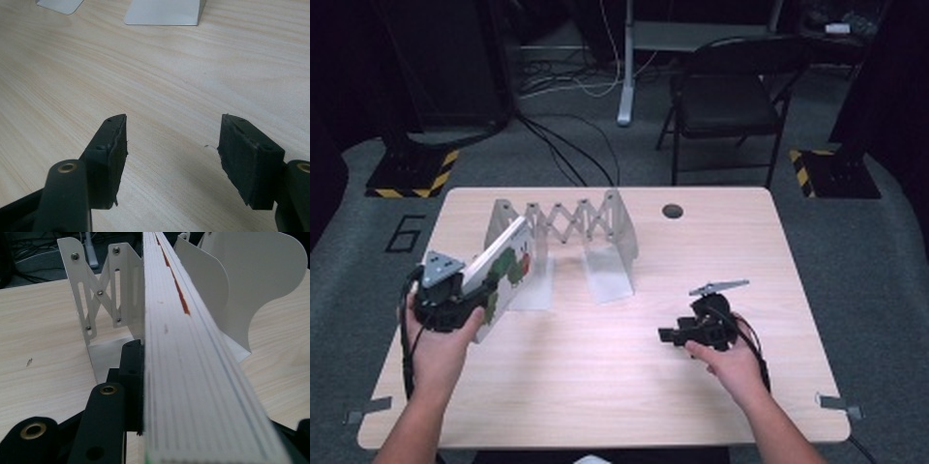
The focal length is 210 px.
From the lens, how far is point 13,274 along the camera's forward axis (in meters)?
1.332

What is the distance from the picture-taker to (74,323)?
0.366 meters

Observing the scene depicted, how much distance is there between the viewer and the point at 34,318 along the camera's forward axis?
0.364m

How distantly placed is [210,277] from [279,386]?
0.194m

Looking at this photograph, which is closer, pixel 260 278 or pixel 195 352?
pixel 195 352

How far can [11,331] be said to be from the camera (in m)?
0.340

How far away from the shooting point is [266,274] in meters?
0.289

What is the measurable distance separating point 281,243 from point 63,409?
338 mm

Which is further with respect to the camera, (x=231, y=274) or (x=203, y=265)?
(x=231, y=274)

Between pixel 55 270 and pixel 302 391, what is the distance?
1.623 meters

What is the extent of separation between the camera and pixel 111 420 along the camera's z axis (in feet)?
0.221

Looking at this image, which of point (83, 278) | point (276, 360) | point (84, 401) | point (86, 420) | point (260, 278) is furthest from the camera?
point (276, 360)

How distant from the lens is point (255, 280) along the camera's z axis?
303mm

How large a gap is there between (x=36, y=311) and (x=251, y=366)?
0.387 meters

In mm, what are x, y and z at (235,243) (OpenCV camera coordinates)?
(112, -145, 300)

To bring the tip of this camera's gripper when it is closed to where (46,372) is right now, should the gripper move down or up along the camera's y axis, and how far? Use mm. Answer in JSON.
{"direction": "down", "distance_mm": 29}

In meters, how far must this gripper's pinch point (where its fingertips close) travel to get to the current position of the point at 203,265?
0.193

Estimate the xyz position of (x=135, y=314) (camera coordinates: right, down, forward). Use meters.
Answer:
(-0.031, -0.051, 0.320)

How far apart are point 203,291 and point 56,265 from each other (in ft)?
5.198

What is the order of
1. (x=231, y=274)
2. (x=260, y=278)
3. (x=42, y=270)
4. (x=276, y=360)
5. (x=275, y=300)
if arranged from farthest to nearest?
(x=42, y=270), (x=275, y=300), (x=276, y=360), (x=231, y=274), (x=260, y=278)

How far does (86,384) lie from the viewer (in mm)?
291

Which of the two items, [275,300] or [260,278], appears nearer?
[260,278]

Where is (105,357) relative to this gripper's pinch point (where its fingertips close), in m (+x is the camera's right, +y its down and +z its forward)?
(-0.079, 0.007, 0.210)

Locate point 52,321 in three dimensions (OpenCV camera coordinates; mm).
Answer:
(-186, -48, 364)

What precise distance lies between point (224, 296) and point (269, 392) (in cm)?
16.1

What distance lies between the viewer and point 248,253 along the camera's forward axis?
0.293 metres

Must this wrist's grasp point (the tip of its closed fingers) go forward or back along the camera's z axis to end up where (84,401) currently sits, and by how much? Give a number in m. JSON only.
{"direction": "forward", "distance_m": 0.160}
